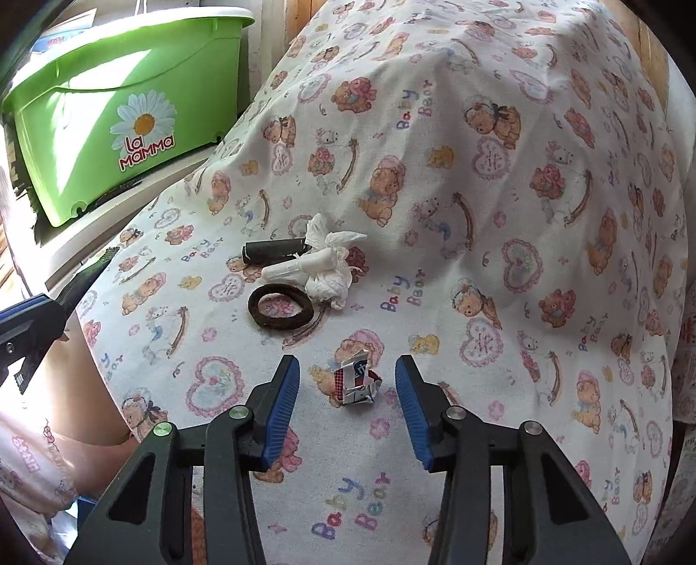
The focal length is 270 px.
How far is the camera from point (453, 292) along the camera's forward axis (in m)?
0.162

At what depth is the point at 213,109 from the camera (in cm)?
34.5

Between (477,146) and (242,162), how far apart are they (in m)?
0.194

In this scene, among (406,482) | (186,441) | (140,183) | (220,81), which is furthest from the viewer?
(220,81)

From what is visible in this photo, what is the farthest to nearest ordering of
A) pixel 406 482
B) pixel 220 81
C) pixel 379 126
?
pixel 220 81 > pixel 379 126 > pixel 406 482

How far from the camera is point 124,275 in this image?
17.8 cm

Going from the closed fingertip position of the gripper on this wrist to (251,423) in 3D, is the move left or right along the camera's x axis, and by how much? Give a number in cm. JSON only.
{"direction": "left", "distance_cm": 3.1}

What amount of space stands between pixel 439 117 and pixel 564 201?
9.8cm

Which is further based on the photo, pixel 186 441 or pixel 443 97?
pixel 443 97

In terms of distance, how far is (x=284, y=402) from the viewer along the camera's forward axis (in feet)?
0.297

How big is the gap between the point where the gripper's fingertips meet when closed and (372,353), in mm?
19

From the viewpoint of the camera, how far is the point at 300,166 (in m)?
0.199

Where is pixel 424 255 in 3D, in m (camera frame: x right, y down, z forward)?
(0.051, -0.025, 0.173)

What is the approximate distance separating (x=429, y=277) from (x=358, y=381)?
9.2 cm

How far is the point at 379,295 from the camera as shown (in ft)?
0.573

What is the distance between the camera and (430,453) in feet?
0.210

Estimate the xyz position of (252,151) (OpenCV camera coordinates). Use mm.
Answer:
(-85, -127, 204)

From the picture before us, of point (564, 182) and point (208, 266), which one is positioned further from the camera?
point (208, 266)

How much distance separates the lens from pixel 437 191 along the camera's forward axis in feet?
0.513

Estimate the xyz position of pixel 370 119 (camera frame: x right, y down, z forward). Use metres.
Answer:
(0.016, -0.122, 0.159)

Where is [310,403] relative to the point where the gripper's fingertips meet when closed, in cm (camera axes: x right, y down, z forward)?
(-1.9, 1.7, -0.8)

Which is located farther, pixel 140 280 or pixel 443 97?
pixel 140 280

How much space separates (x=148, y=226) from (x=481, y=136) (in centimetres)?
31.8

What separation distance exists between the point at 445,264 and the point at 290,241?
0.112 meters

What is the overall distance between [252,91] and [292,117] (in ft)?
1.322

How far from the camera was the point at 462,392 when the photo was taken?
12.6 cm

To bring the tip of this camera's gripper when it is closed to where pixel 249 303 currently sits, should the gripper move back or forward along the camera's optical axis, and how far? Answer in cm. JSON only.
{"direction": "forward", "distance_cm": 2.7}
